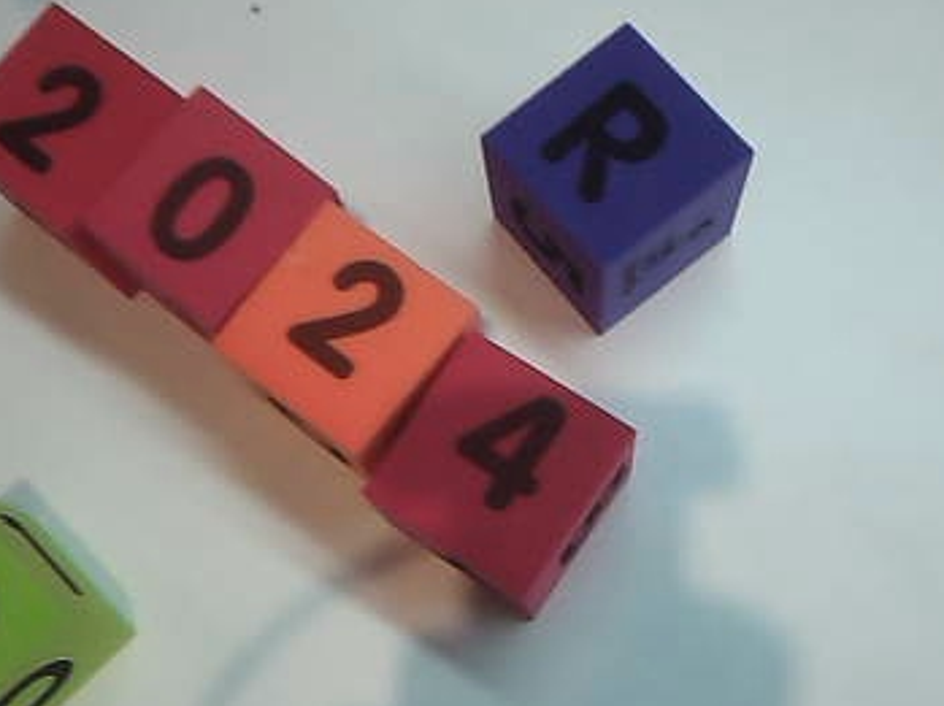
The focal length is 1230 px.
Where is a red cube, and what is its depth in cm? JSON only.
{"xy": [501, 474], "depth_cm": 30.5}
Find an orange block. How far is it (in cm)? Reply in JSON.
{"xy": [344, 328], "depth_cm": 31.7}
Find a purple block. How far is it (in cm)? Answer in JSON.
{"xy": [615, 171], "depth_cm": 31.8}
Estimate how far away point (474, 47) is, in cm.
38.6
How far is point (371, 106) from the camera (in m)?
0.386
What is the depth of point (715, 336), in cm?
35.8
